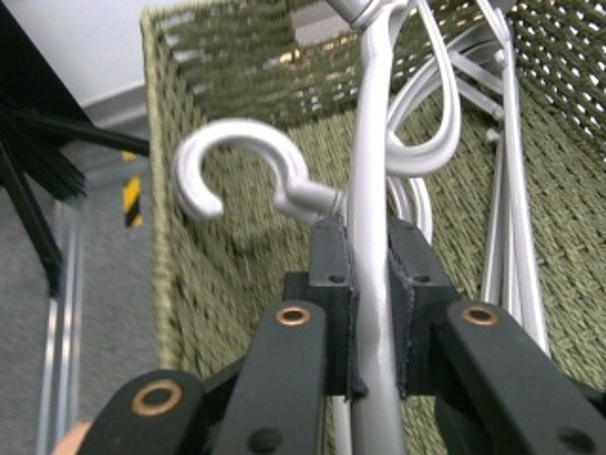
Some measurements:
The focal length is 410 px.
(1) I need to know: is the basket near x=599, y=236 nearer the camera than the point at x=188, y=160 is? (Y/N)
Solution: N
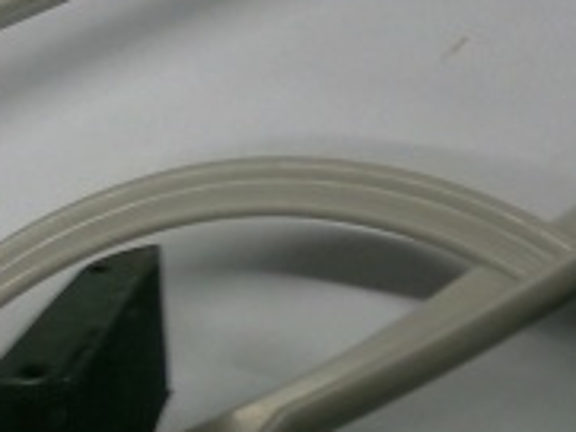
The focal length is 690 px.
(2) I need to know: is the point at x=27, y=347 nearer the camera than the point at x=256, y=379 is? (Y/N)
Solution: Y
